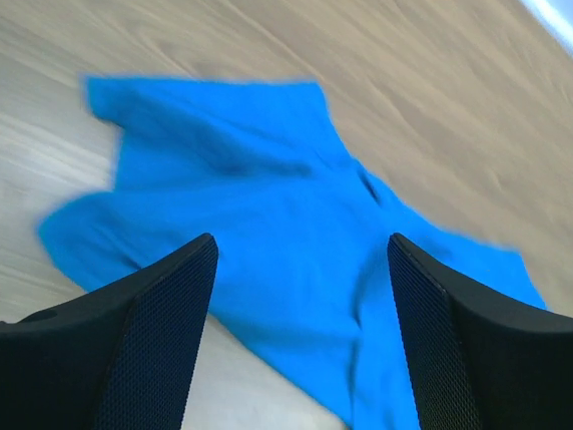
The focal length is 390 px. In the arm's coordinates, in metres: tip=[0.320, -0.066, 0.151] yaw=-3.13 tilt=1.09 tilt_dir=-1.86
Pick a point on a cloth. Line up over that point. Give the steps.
Cloth: pixel (245, 163)
Where the gripper would land: (207, 240)
Offset right in the image ~ 0.027 m
Offset up in the image ~ 0.057 m
Image right, in the arm's axes = (cos(yaw), sin(yaw)) = (cos(-3.13), sin(-3.13)) = (-1.000, -0.012)
Image up, in the arm's axes = (-sin(yaw), cos(yaw)) = (0.012, -1.000)
Move = offset right * image right + offset up * image up = 0.027 * (-1.000, -0.012) + 0.057 * (0.012, -1.000) = (-0.026, -0.057) m
New position = tip + move = (0.320, -0.066) + (-0.026, -0.057) = (0.294, -0.123) m
Distance to move = sqrt((-0.026)**2 + (-0.057)**2) = 0.063 m
Lined up to begin with (within 0.02 m)? 0.063 >= 0.02, so no
